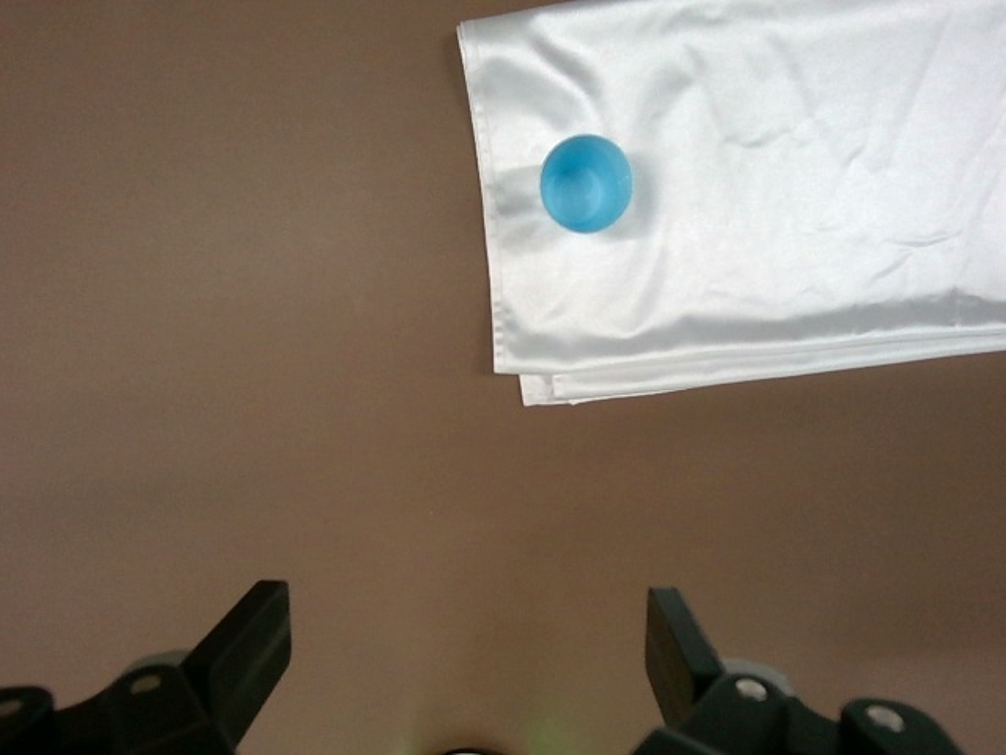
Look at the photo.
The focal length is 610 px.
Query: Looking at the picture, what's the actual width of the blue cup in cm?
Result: 7.3
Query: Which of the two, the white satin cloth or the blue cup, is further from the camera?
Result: white satin cloth
